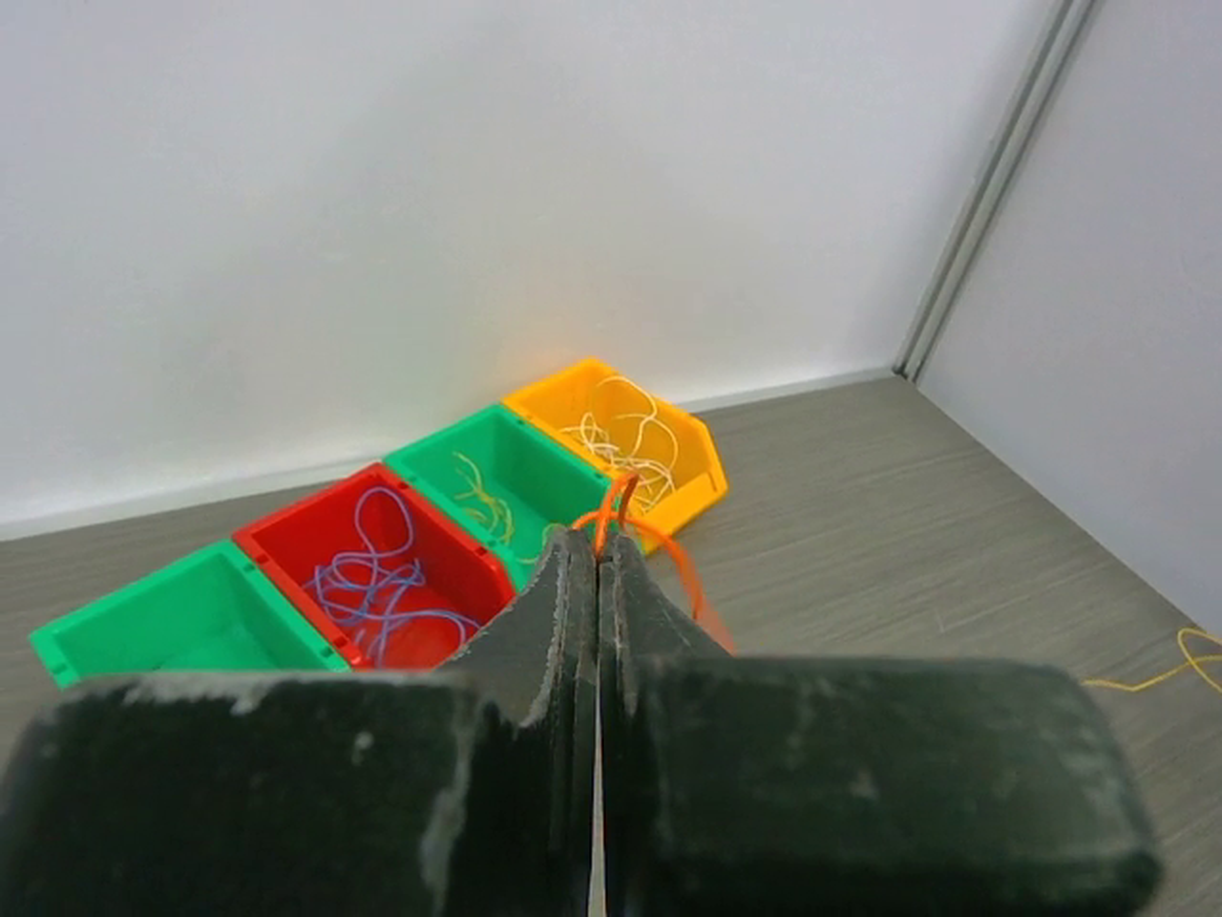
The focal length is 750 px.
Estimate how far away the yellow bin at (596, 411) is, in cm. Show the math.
Real span ≈ 18.3 cm
Opposite edges: (555, 374), (711, 503)
Span in the image = √((711 − 555)² + (503 − 374)²) = 202 px
Distance from the camera = focal length × real span / span in the image = 750 × 18.3 / 202 = 67.9 cm
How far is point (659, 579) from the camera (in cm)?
62.4
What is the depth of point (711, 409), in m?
0.82
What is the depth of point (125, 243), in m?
0.51
